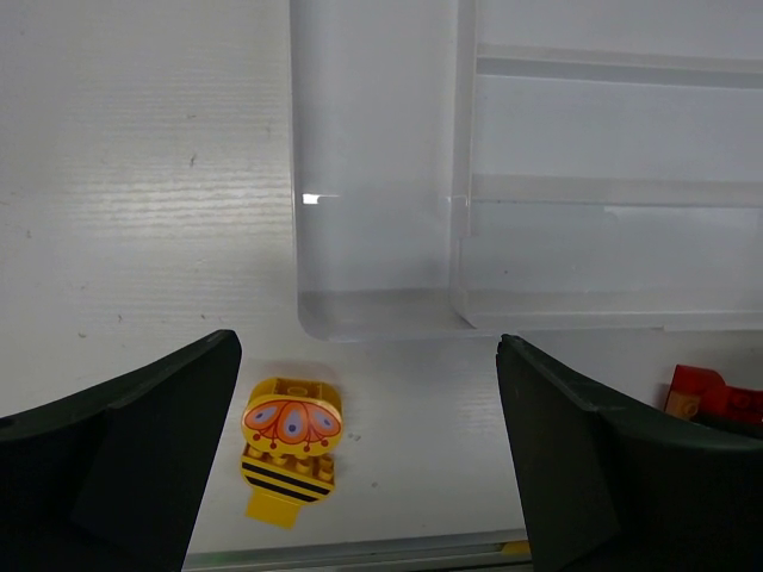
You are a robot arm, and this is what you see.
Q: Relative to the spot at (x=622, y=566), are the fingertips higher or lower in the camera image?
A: Higher
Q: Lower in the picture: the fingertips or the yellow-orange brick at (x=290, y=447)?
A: The yellow-orange brick at (x=290, y=447)
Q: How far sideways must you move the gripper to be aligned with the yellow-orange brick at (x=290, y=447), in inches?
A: Left by 2.0 inches
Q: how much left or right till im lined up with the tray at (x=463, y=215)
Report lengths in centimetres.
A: Right by 5.8 centimetres
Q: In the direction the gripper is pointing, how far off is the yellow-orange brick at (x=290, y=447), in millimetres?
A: 27 millimetres
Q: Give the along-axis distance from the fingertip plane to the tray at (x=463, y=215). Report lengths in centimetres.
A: 15.2 centimetres
